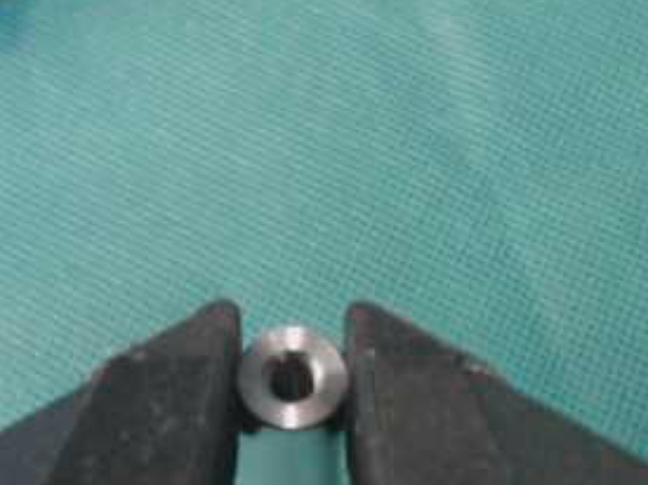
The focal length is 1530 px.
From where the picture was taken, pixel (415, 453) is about 111 millimeters away.
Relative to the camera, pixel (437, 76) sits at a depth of 230 millimeters.
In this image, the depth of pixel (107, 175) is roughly 222 millimeters.
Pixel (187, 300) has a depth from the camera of 212 millimeters.
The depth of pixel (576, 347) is 208 millimeters.
